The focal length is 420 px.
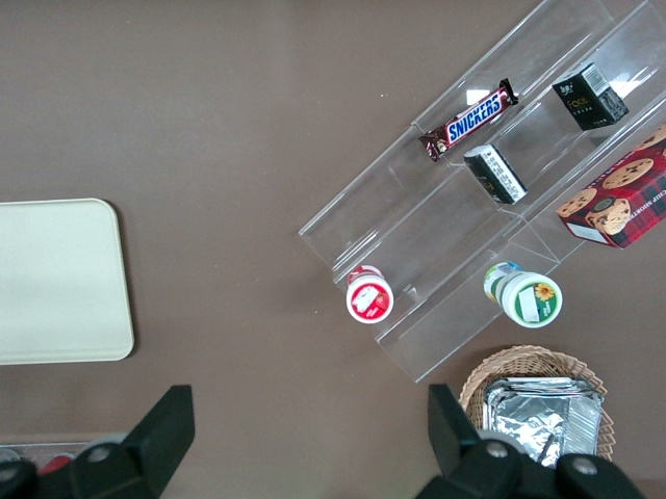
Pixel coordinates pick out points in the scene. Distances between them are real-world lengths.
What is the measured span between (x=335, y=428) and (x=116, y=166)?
53.3cm

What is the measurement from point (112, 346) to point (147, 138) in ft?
1.086

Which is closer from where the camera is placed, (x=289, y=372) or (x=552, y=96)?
(x=552, y=96)

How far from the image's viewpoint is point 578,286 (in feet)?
2.096

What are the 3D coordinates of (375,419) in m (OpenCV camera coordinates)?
(0.058, 0.283, 0.675)

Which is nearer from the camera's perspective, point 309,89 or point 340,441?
point 309,89

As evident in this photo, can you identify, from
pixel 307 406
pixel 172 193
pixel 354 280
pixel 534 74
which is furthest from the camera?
pixel 307 406

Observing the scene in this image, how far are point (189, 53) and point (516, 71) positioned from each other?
0.456 m

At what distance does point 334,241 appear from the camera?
0.628 m

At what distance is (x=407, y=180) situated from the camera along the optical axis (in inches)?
24.12

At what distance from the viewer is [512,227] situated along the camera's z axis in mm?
523

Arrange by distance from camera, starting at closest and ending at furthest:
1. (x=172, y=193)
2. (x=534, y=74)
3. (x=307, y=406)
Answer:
(x=534, y=74) → (x=172, y=193) → (x=307, y=406)

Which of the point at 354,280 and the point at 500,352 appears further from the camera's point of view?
the point at 500,352

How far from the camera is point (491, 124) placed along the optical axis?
566 mm

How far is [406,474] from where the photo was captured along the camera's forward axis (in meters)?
0.694

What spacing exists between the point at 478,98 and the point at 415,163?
0.122m

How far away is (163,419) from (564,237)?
540 millimetres

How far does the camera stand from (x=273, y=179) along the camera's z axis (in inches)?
24.16

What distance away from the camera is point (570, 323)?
648mm

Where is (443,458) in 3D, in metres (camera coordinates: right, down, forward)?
(0.030, 0.062, 0.120)

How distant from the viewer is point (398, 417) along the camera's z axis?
0.674 meters

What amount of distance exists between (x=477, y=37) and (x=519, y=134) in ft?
0.483

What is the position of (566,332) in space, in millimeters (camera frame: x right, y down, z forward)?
(356, 135, 651)
